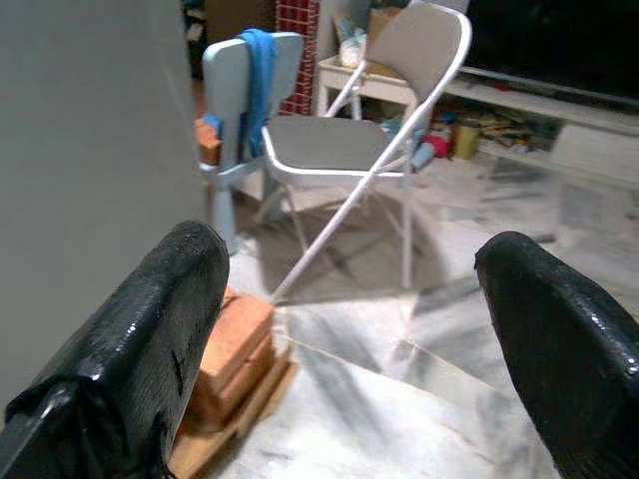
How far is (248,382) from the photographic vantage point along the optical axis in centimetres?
85.2

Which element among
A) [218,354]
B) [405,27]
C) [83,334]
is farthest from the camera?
[405,27]

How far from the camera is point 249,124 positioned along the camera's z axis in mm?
1117

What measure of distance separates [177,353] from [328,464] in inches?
34.46

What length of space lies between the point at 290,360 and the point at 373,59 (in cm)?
88.6

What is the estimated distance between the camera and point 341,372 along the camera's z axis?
0.987 m

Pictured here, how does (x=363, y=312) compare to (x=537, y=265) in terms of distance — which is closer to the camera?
(x=537, y=265)

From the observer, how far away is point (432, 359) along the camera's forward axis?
1.040 metres

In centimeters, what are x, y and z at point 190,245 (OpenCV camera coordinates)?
(-2.6, 0.3, 8.3)

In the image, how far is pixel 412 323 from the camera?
1.134 meters

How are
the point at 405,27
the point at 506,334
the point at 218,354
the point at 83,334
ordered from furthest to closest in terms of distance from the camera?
the point at 405,27, the point at 218,354, the point at 506,334, the point at 83,334

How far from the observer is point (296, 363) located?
0.996m

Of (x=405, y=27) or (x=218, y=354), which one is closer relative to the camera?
(x=218, y=354)

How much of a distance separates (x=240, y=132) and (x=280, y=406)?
2.398ft

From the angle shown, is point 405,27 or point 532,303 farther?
point 405,27

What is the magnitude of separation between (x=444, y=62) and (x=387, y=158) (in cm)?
24.5

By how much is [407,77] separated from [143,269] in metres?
1.055

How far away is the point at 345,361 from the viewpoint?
101.3 cm

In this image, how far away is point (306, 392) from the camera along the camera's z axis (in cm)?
93.7

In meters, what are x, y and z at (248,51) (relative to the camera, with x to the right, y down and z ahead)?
(-0.170, -0.449, 0.976)

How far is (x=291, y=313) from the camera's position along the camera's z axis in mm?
1126

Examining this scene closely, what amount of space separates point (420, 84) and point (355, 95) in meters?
0.362

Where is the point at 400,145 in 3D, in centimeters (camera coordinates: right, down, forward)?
(19.1, -20.3, 90.9)
